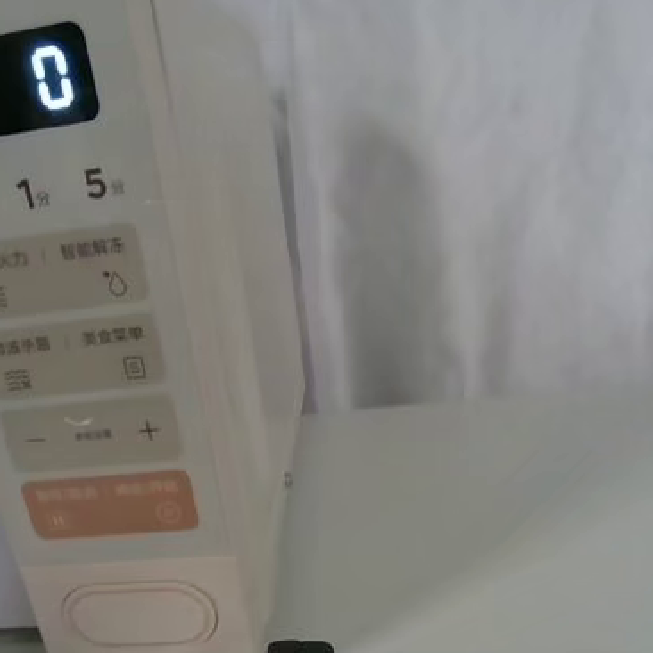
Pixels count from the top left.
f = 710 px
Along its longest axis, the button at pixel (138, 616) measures 5.6 centimeters.
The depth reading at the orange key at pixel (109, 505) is 23.4 centimeters.
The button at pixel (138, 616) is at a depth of 25.3 centimeters.
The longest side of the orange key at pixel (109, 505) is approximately 5.7 centimeters.
